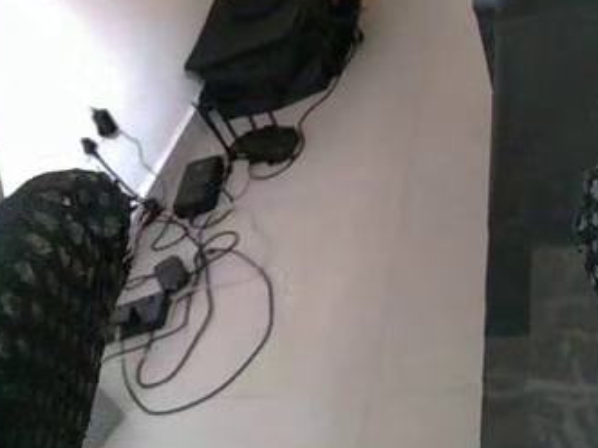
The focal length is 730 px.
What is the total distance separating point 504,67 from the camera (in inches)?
16.63

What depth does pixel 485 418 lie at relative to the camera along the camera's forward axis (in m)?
0.261

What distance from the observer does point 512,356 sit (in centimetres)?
27.3

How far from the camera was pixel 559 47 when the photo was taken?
0.415 m

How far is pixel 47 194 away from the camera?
81 mm

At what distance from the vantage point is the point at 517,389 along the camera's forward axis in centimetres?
26.3

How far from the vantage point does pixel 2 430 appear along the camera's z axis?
63mm

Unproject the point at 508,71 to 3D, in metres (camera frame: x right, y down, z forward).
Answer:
(0.120, -0.087, 0.417)

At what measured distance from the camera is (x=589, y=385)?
0.252m

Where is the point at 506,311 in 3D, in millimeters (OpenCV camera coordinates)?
(81, 34, 290)

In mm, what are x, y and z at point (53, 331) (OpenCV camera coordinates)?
(-24, 10, 72)

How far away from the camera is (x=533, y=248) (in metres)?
0.309
